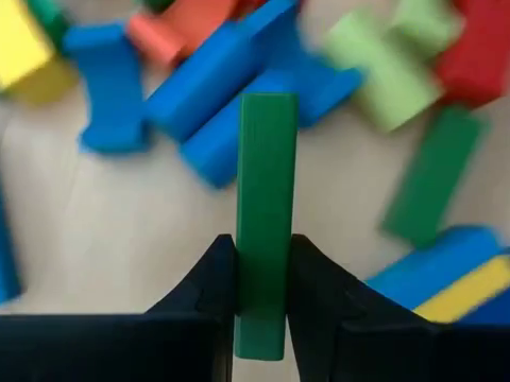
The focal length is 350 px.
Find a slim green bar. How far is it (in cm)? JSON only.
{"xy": [268, 142], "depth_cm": 8.6}
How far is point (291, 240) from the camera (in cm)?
10.0
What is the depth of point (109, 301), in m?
0.18
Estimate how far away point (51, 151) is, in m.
0.19
